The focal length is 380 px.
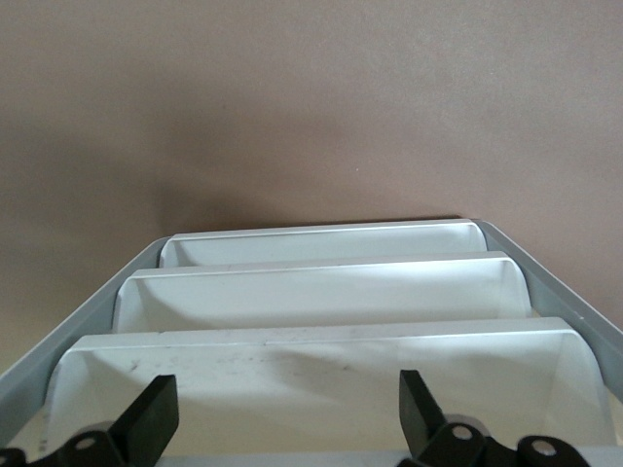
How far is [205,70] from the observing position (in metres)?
0.276

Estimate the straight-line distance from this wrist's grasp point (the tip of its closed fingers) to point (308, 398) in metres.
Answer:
0.035

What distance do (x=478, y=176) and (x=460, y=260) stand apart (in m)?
0.099

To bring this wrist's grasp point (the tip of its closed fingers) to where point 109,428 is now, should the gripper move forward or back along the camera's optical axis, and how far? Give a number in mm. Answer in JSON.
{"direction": "back", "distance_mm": 50}

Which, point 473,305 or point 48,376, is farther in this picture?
point 473,305

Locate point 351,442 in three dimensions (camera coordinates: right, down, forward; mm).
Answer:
(20, 110, 201)

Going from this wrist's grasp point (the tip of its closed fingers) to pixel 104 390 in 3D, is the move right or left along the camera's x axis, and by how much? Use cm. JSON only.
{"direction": "left", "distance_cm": 10.0}

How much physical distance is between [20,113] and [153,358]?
237mm

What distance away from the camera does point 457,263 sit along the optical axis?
0.776ft

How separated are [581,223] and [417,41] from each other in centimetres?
20.4

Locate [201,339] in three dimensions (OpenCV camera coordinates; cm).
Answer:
(-5.6, 5.1, 18.9)

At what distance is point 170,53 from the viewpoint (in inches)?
10.70

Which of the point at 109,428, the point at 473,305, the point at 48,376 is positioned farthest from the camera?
the point at 473,305

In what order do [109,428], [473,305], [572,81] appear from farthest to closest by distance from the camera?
1. [572,81]
2. [473,305]
3. [109,428]

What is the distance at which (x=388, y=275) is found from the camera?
243 mm

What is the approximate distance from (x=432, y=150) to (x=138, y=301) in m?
0.242

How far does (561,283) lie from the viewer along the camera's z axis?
20.3 cm

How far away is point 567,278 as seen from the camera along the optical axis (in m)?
0.335

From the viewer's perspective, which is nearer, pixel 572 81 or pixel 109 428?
pixel 109 428

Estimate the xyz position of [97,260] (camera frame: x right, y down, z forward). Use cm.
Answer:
(-19.7, 2.0, 34.1)

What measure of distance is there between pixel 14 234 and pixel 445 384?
0.371 meters

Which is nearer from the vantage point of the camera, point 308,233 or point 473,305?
point 473,305

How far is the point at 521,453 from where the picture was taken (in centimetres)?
9.6

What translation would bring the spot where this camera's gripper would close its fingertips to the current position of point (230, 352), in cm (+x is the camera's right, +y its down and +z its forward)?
(-3.1, -0.6, 2.1)

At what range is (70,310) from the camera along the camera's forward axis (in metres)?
0.365

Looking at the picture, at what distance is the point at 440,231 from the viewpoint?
30.0 cm

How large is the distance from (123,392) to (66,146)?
0.211 metres
